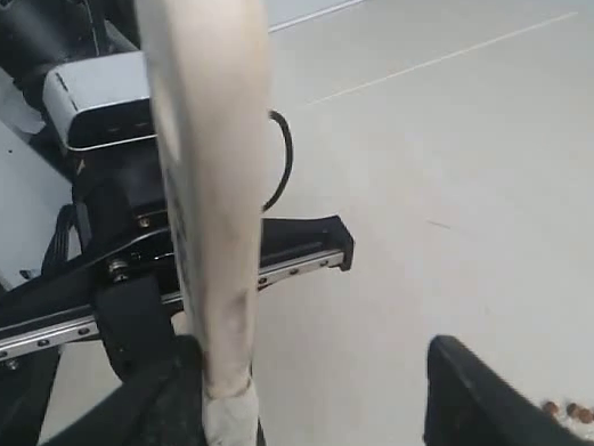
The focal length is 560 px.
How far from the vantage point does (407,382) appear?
36.1 centimetres

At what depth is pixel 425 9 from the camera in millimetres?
980

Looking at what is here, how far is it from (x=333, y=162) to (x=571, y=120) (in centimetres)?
24.6

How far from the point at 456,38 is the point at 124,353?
76.0 cm

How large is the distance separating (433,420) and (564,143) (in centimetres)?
48.7

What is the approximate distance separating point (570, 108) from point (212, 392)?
1.850ft

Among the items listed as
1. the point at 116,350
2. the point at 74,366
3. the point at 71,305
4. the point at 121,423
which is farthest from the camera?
the point at 74,366

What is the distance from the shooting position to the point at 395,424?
33.9 cm

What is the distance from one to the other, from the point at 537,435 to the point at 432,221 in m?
0.419

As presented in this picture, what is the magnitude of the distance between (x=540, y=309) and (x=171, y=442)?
0.337 metres

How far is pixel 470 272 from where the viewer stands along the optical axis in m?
0.425

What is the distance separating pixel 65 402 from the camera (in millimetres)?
442

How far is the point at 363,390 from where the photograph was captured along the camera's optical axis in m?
0.366

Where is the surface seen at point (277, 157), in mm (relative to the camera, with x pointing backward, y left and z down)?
(-673, 23, -78)

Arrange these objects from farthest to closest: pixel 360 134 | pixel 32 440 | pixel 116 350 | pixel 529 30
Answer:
pixel 529 30, pixel 360 134, pixel 32 440, pixel 116 350

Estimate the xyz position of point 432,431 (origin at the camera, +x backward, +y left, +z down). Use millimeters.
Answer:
(-113, -27, 42)

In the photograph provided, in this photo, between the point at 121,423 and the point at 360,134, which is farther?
the point at 360,134

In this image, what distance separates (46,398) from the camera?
0.444 metres

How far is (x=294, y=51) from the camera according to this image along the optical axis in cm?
100.1

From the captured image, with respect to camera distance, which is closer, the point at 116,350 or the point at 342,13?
the point at 116,350

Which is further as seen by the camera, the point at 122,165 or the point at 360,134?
the point at 360,134

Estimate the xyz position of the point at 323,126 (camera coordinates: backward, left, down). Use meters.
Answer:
(-0.712, -0.033, -0.123)

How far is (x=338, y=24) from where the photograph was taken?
1063 mm
